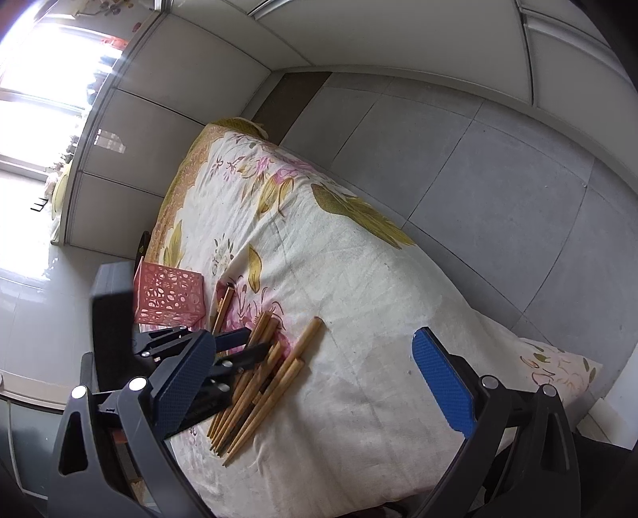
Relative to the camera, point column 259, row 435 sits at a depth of 8.1 inches.
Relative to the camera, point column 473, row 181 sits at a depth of 15.5 inches.
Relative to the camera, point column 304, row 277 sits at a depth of 8.0 inches.
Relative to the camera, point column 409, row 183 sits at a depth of 19.3 inches.
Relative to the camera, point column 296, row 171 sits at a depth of 10.1 inches.
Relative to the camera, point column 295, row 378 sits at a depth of 7.4 inches.
